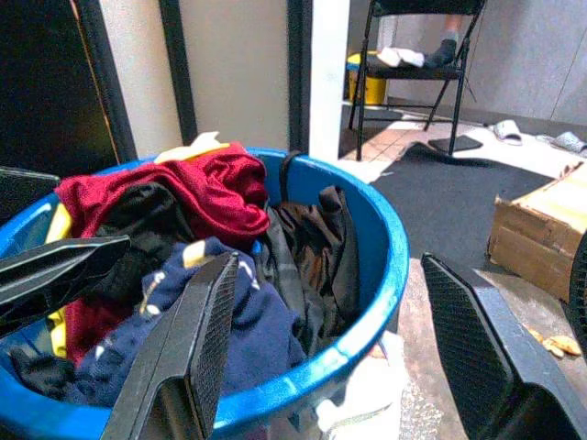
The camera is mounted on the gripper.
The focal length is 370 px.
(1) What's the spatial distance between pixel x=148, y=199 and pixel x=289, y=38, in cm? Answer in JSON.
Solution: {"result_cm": 79.9}
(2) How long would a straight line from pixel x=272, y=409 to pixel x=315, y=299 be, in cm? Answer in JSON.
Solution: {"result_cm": 18.7}
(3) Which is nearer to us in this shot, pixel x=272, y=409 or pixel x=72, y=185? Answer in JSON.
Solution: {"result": "pixel x=272, y=409"}
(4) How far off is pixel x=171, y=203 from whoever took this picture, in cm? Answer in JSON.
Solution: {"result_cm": 32.2}
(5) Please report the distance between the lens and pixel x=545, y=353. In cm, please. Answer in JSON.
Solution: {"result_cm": 6.9}
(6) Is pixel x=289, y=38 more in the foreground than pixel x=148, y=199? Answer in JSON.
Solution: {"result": false}
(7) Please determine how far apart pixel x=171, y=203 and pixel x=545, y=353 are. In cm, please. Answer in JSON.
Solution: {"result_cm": 29.7}
